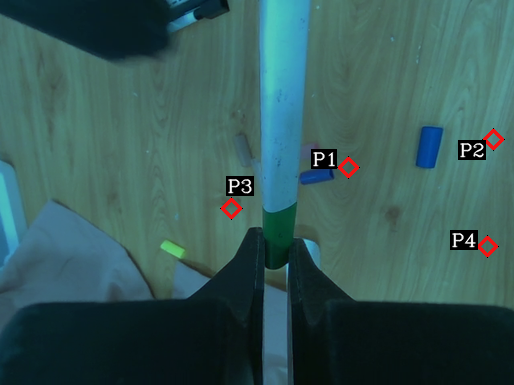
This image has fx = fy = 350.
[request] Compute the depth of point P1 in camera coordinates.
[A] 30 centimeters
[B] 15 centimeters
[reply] A
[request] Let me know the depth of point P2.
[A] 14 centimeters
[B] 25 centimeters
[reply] B
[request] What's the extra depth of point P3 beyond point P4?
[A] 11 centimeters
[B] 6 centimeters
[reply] A
